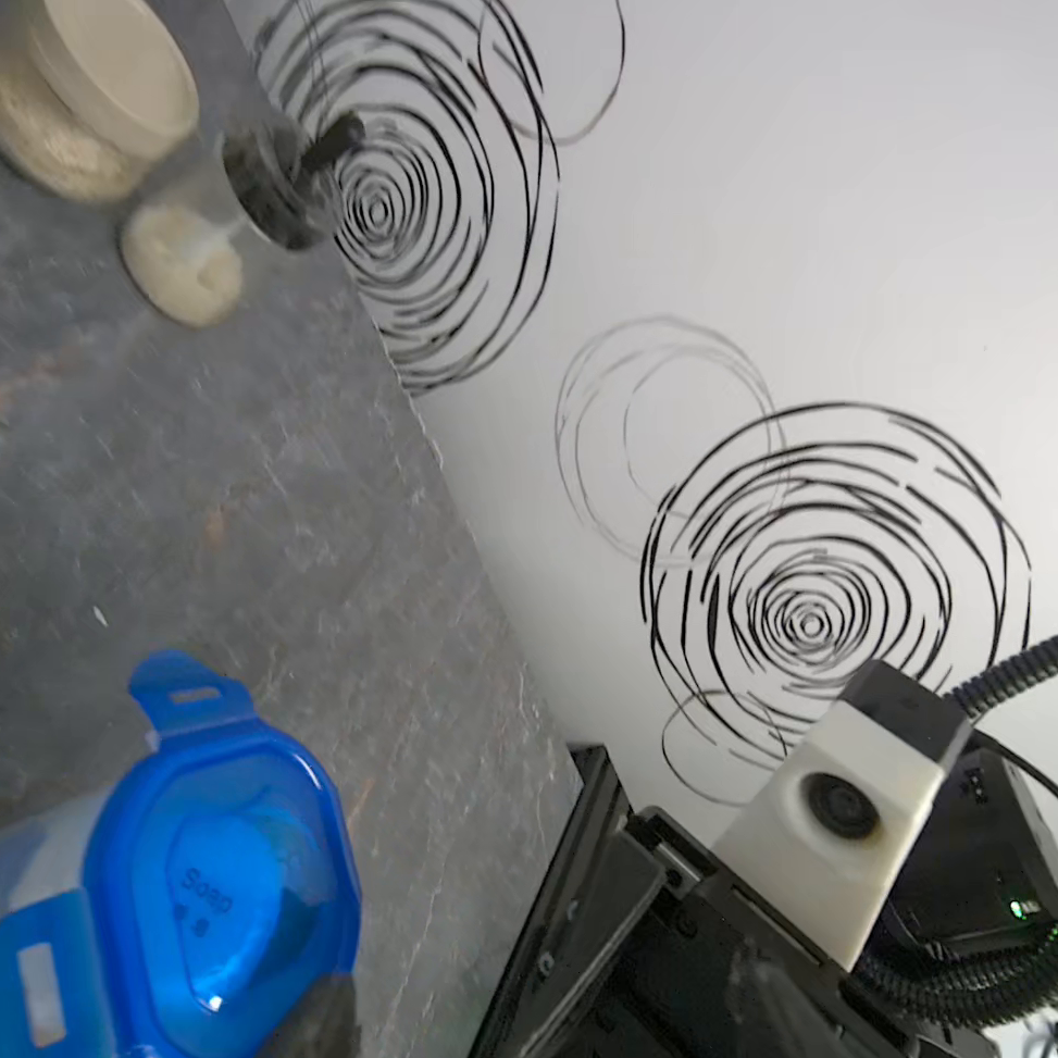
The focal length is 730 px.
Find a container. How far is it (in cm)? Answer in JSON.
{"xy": [74, 71], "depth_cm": 32.3}
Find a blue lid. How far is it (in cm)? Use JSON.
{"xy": [219, 859], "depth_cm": 18.4}
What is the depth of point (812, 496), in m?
0.601
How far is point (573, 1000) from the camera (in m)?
0.196
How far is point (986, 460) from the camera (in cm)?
55.5
